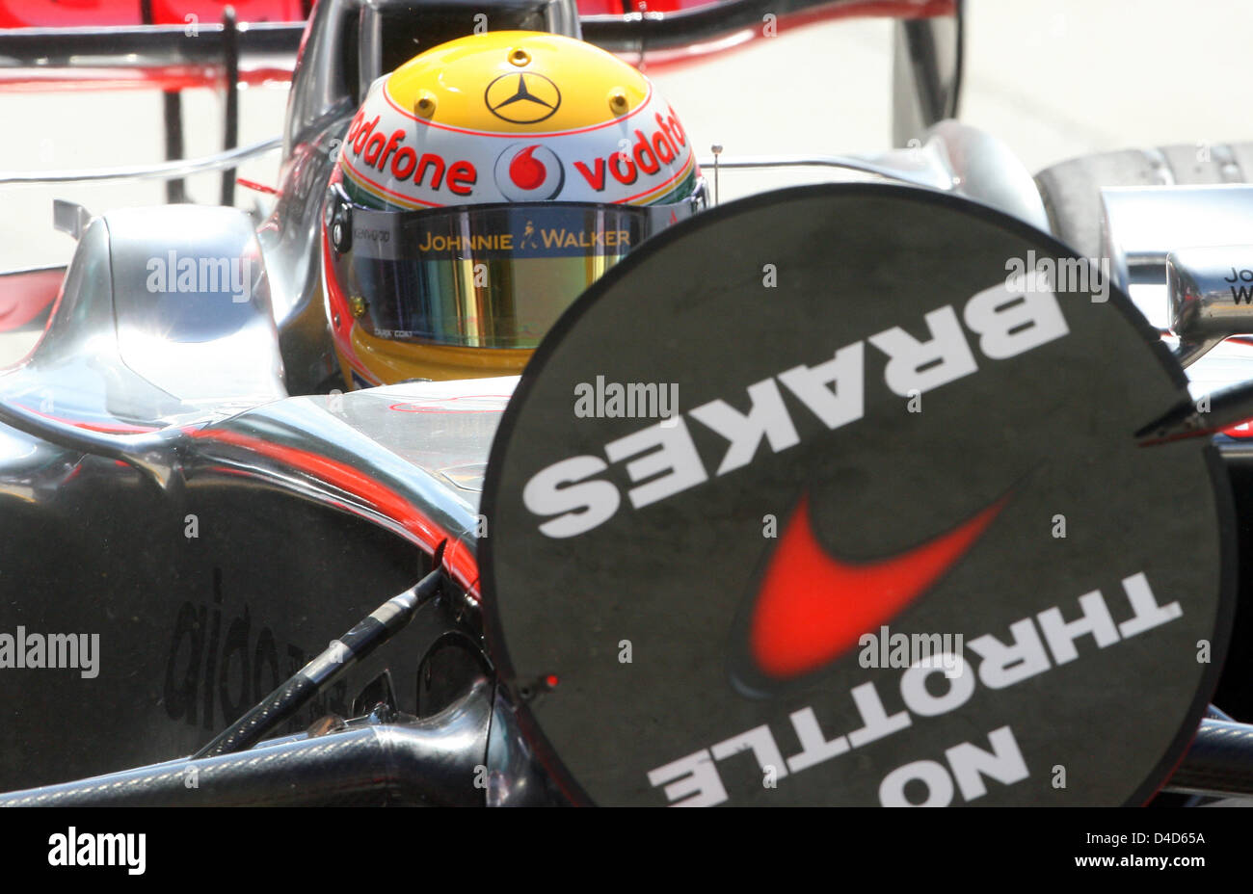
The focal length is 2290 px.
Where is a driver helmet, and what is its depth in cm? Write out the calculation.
Position in the image: (492, 200)
Endpoints: (333, 335), (642, 76)
Apparent size = √((642 − 333)² + (335 − 76)²) = 403 px
True size ≈ 27.9 cm
Depth = focal length × true size ÷ apparent size = 2290 × 27.9 ÷ 403 = 158.5 cm
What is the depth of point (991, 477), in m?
0.875
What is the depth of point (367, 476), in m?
1.213
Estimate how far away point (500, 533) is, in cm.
88.2
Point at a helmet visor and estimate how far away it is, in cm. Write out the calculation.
Position in the image: (481, 264)
Endpoints: (338, 283), (700, 204)
Apparent size = √((700 − 338)² + (283 − 204)²) = 371 px
True size ≈ 25.0 cm
Depth = focal length × true size ÷ apparent size = 2290 × 25.0 ÷ 371 = 154.3 cm
